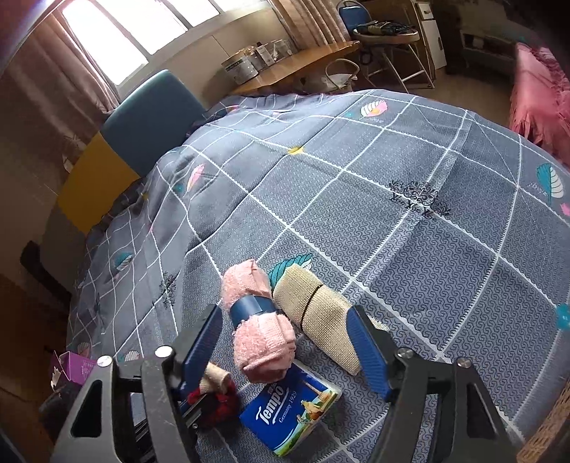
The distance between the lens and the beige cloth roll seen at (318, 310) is 15.8 centimeters.
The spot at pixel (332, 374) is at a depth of 14.9 centimeters.
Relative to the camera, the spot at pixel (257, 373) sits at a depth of 13.4 centimeters.
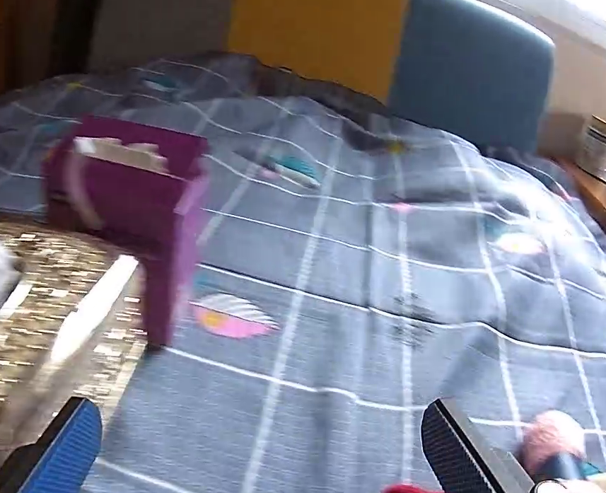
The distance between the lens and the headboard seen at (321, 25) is 88.1 centimeters.
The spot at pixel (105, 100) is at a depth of 67.0 centimeters.
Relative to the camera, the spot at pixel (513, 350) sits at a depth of 38.4 centimeters.
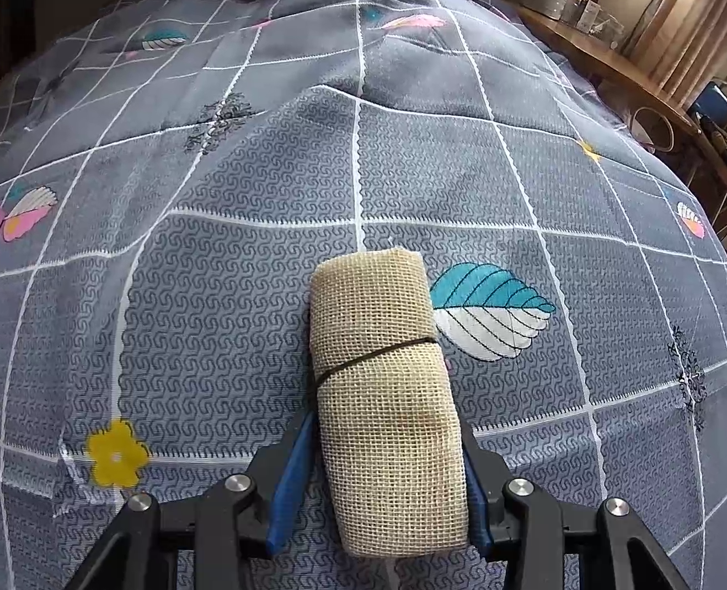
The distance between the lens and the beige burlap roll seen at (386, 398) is 9.4 centimeters.
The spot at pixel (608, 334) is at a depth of 15.3 centimeters.
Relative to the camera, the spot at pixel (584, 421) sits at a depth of 12.8 centimeters.
